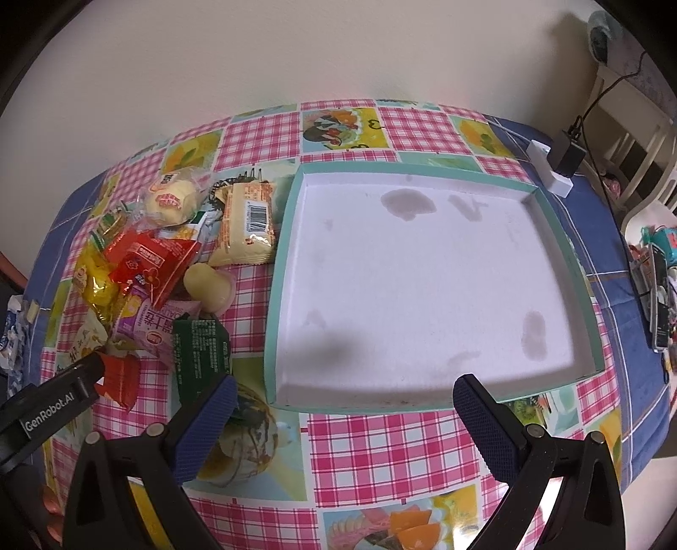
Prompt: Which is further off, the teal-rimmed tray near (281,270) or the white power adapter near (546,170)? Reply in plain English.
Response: The white power adapter lies farther out.

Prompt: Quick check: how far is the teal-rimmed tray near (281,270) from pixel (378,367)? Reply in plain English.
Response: Around 4.1 inches, point to point.

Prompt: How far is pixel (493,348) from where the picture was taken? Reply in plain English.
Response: Its depth is about 7.3 inches.

